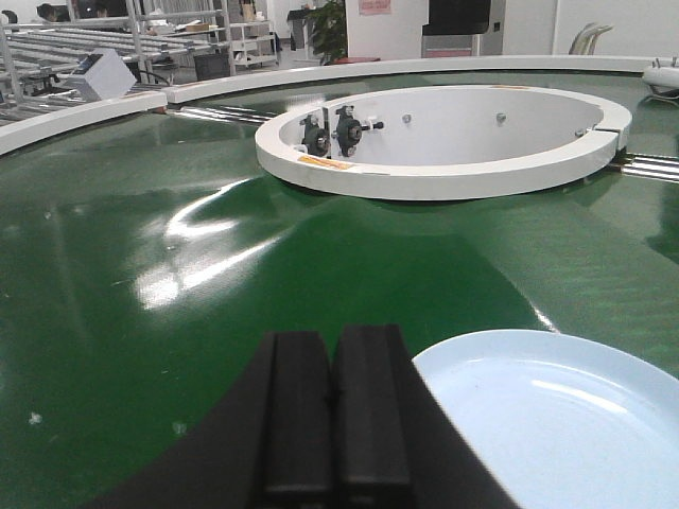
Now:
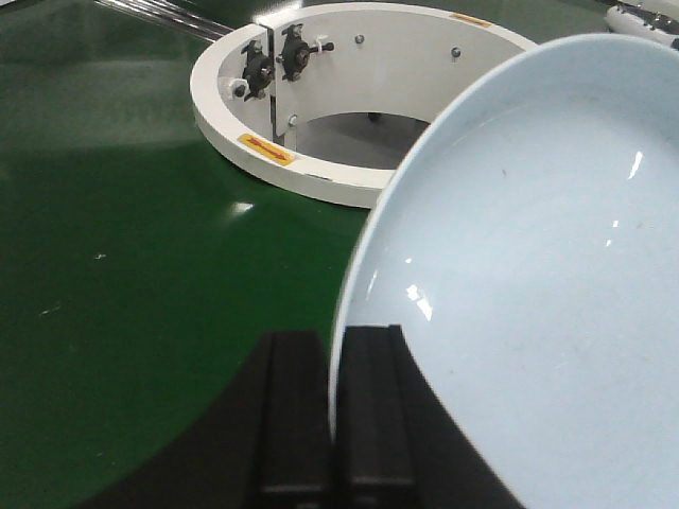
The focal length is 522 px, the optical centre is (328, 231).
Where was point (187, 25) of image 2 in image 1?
[251, 121]
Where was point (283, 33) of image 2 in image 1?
[337, 113]
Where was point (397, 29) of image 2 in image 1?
[441, 105]
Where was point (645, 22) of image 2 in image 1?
out of view
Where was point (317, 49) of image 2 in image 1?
[369, 127]
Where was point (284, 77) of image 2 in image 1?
[340, 154]
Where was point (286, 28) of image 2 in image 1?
[339, 108]
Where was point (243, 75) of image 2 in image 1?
[302, 143]
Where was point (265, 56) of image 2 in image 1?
[321, 128]
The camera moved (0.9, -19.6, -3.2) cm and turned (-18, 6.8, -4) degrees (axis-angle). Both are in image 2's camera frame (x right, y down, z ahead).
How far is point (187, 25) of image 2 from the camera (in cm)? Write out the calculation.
In image 1: (251, 121)
Lens distortion: small
With the camera's turn undone = (251, 121) rotated by (18, -6.8, 4) degrees = (187, -84)
Disparity in y = -84 - 25 = -109 px
Pixels from centre = -84 - 231 = -315 px
Depth = (focal length * move down - pixels from centre * move ahead) / disparity = (522 * (-19.6) - (-315) * (-3.2)) / (-109) = (-10231.2 - 1008) / (-109) = -11239.2 / (-109) = 103.1 cm
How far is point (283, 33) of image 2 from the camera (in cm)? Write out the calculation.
In image 1: (337, 113)
Lens distortion: small
With the camera's turn undone = (337, 113) rotated by (18, -6.8, 4) degrees = (287, -82)
Disparity in y = -82 - 33 = -115 px
Pixels from centre = -82 - 231 = -313 px
Depth = (focal length * move down - pixels from centre * move ahead) / disparity = (522 * (-19.6) - (-313) * (-3.2)) / (-115) = (-10231.2 - 1001.6) / (-115) = -11232.8 / (-115) = 97.7 cm
